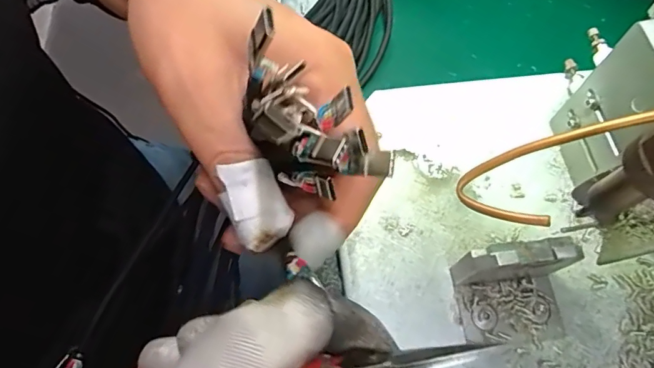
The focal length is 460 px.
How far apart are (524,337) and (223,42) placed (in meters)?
0.195

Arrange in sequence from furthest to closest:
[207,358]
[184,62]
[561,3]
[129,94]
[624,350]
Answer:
[129,94]
[561,3]
[624,350]
[184,62]
[207,358]

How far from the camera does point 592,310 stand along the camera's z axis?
0.768 feet

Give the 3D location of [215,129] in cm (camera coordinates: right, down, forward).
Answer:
(-3.6, -1.8, 14.9)

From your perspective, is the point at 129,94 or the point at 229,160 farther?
the point at 129,94

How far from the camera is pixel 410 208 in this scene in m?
0.254

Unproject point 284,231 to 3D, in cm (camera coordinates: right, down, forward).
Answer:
(-1.4, 1.6, 14.9)

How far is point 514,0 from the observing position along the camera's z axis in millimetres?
332

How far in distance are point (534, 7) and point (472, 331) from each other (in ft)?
0.778

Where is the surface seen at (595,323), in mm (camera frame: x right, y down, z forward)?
(136, 71, 232)

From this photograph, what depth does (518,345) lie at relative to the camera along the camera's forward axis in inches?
8.89

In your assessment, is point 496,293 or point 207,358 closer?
point 207,358

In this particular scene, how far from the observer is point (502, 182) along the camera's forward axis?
0.856ft

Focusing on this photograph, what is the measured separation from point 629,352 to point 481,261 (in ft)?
0.314

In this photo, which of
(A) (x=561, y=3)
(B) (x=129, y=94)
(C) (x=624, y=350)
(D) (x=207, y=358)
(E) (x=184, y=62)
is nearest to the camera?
(D) (x=207, y=358)

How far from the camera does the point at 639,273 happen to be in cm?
24.1

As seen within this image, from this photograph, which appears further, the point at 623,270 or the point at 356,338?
the point at 623,270

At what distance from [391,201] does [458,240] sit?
4.1 centimetres

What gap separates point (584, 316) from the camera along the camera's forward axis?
23.3 cm

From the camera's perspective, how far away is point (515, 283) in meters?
0.234

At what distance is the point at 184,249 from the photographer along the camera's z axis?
293 millimetres

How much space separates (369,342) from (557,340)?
0.144 metres

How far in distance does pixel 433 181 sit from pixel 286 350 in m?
0.167
